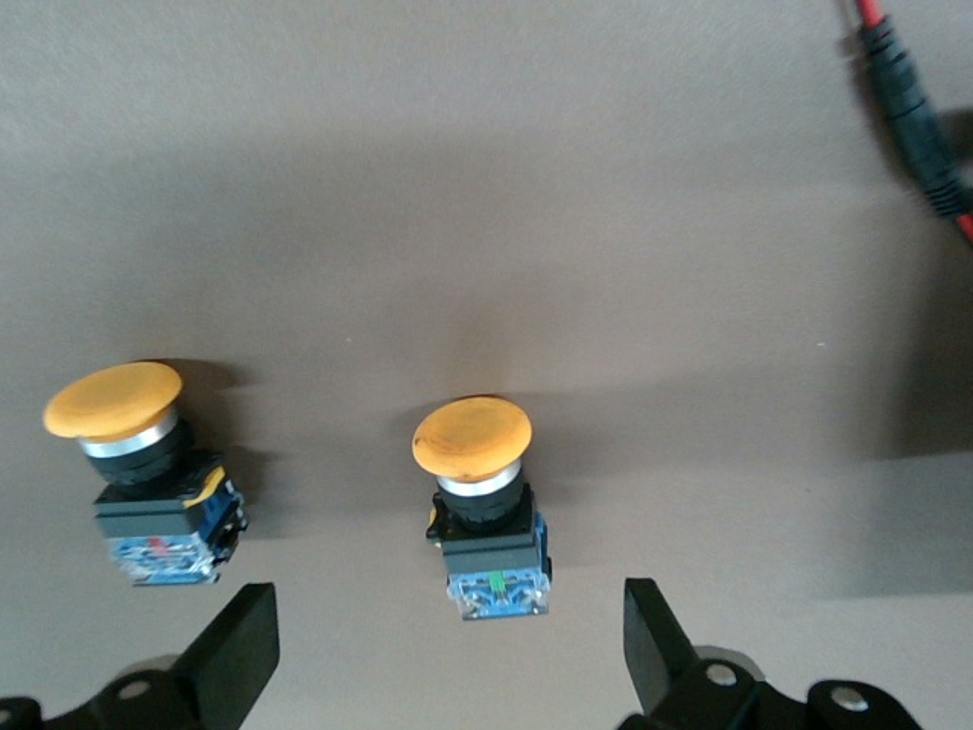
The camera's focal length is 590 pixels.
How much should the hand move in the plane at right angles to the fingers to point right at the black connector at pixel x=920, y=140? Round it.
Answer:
Move the gripper 13 cm to the right and 13 cm up.
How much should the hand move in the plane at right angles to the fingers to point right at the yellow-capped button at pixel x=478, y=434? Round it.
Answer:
Move the gripper 1 cm to the right and 4 cm up.
